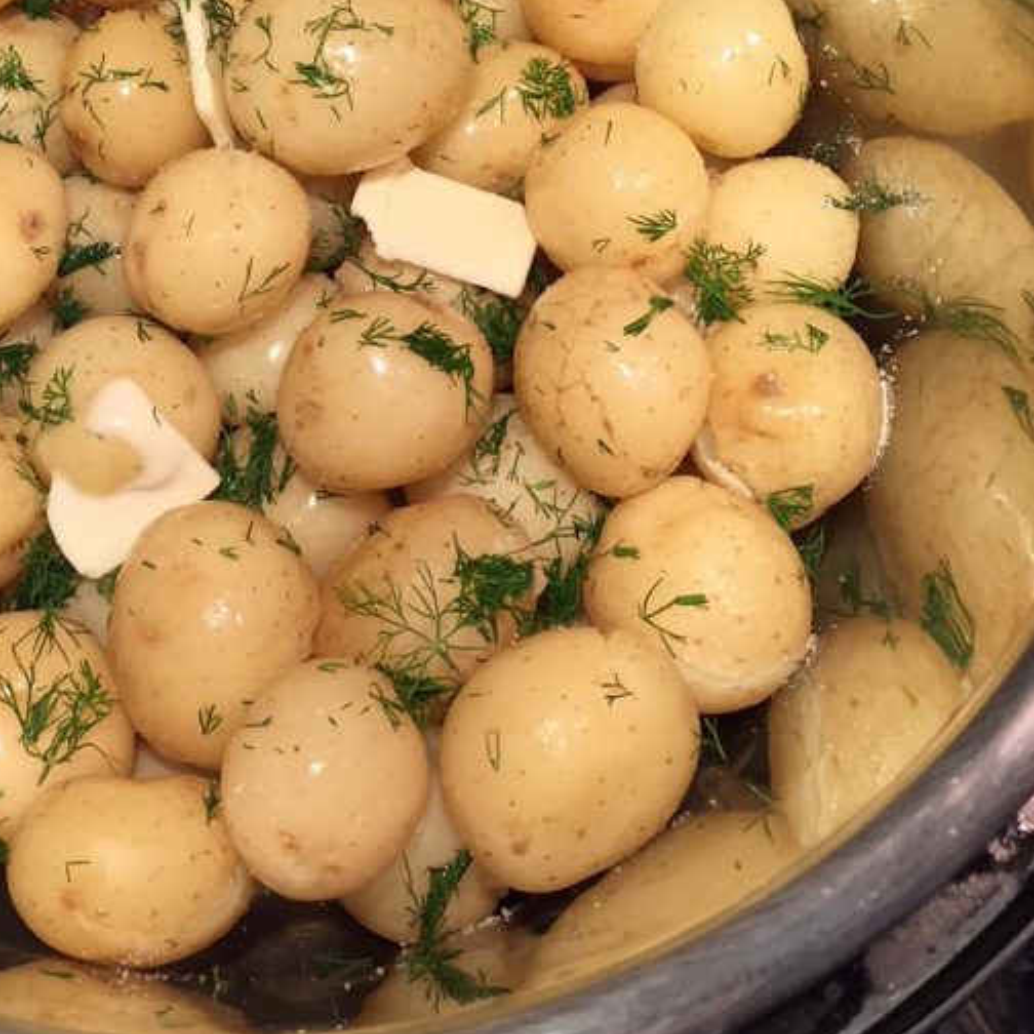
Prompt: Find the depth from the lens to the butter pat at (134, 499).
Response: roughly 42.0 centimeters

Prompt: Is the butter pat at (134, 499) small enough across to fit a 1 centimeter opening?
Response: no

